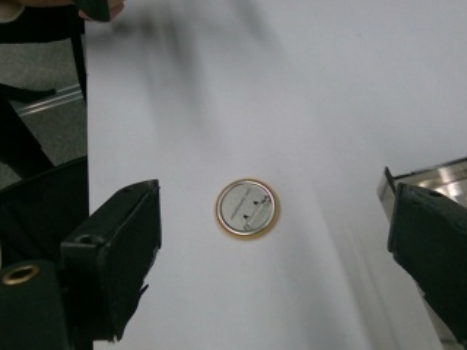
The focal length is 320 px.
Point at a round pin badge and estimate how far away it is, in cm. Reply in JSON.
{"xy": [247, 203], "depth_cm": 22.7}
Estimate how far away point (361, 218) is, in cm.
21.0
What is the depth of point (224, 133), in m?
0.26
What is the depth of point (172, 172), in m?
0.25
